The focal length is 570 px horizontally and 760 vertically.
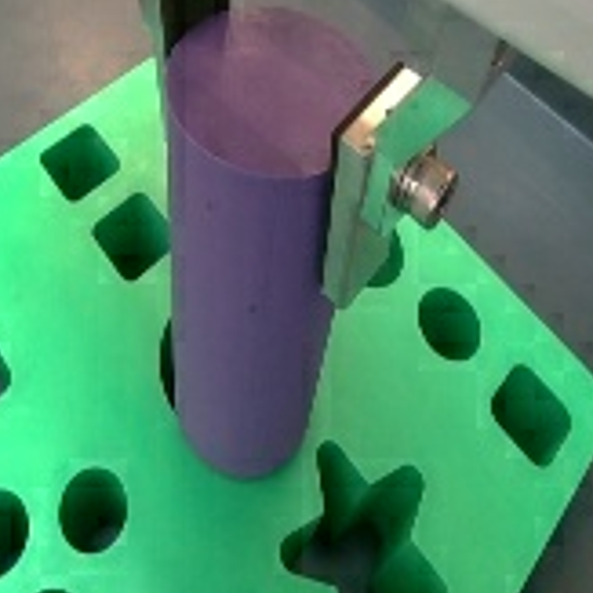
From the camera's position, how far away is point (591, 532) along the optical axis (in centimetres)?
23.8

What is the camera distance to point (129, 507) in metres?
0.178

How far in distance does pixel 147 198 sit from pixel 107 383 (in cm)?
6.7

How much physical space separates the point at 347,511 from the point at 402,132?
5.41 inches

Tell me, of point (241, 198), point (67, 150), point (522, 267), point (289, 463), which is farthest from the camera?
point (522, 267)

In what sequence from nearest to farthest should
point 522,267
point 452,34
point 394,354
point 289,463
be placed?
point 452,34 < point 289,463 < point 394,354 < point 522,267

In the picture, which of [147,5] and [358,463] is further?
[358,463]

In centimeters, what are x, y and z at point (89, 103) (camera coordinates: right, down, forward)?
(-9.4, -6.6, 25.0)

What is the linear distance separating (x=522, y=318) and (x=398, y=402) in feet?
0.215

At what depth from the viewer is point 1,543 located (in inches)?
7.62

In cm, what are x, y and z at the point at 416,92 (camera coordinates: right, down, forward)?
(2.1, -2.7, 10.4)

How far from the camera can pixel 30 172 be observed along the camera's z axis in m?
0.228

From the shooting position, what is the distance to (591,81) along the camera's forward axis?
0.241 ft

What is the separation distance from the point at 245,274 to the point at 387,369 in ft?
0.344

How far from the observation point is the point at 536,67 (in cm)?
38.4

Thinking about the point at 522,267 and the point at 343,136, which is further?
the point at 522,267

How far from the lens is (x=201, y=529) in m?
0.180

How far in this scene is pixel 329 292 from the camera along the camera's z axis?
0.134m

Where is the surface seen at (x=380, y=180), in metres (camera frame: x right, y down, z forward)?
(0.016, -0.017, 0.112)

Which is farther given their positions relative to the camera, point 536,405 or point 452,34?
point 536,405

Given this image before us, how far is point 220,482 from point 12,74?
0.238 metres

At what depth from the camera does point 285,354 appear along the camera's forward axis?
14.9 cm

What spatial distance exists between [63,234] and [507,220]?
0.797 ft
